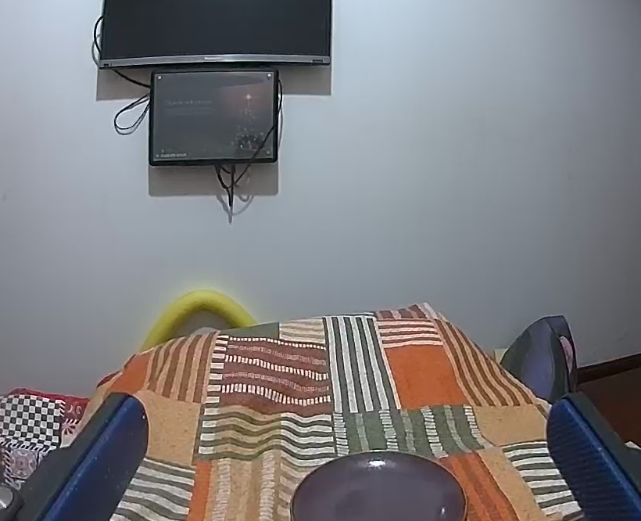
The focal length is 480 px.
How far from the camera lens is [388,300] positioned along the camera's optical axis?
1684mm

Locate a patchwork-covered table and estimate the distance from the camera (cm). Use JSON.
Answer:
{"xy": [268, 411], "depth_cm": 68.8}

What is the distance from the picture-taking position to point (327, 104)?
59.79 inches

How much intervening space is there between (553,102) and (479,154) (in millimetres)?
417

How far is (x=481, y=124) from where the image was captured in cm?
163.2

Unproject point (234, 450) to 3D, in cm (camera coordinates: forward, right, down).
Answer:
(60.5, -11.7, 25.5)

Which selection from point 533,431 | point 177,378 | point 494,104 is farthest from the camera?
point 494,104

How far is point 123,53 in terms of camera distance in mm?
1288

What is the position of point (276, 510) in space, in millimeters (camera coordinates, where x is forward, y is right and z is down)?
(485, -53, 279)

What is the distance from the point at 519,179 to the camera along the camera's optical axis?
170.2 centimetres

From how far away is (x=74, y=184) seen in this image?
1402 millimetres

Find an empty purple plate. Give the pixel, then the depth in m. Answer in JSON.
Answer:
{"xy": [378, 507], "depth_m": 0.493}

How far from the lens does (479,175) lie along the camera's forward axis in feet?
5.47

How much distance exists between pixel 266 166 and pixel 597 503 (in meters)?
1.50

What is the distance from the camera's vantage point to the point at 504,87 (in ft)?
5.33

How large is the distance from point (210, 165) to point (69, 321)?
719 millimetres

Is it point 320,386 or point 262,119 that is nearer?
point 320,386

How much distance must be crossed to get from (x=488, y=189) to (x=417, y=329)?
950 mm
